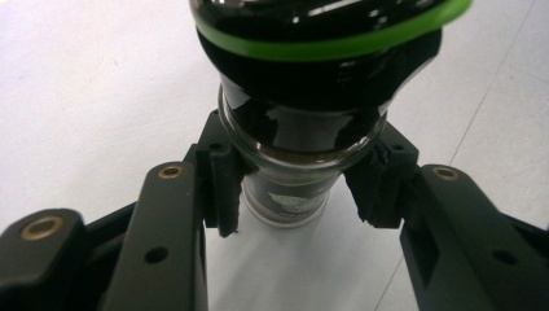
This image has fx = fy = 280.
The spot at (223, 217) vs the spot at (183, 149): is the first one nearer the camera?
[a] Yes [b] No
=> a
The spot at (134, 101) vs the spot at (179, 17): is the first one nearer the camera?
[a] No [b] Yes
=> b
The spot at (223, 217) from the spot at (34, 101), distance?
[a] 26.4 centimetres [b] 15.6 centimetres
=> b
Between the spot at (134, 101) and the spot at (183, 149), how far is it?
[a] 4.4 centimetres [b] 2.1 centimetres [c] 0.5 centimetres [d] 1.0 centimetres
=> a
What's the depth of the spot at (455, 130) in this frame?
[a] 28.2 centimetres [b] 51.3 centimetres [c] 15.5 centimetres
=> c
